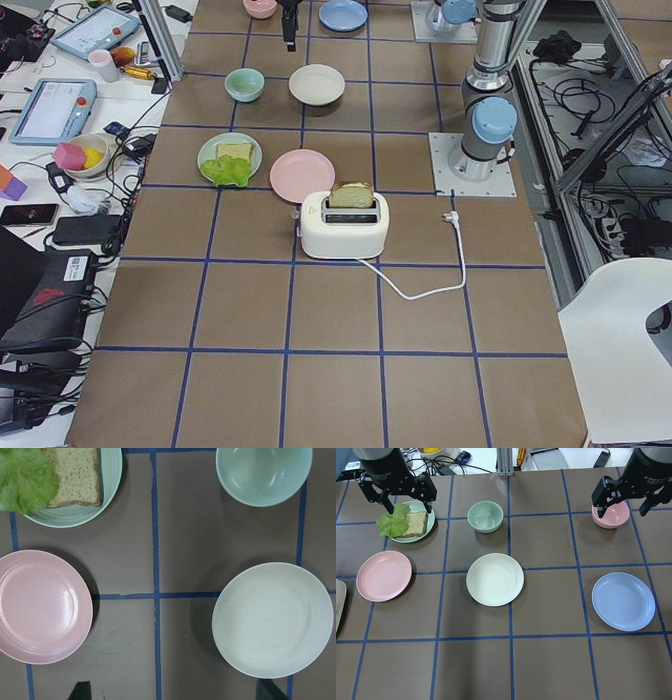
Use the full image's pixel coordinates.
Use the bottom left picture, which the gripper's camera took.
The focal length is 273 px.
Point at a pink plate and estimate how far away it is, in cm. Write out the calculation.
Position in the image: (33, 607)
Endpoints: (1, 651), (67, 563)
Apparent size = sqrt((67 - 1)^2 + (651 - 563)^2) = 110 px
Actual size ≈ 20.1 cm
Depth = focal length * actual size / apparent size = 273 * 20.1 / 110 = 49.9 cm
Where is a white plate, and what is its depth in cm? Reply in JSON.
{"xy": [273, 619], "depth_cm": 48.1}
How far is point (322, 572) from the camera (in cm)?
47.2
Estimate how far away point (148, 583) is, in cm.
48.6
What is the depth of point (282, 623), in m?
0.481
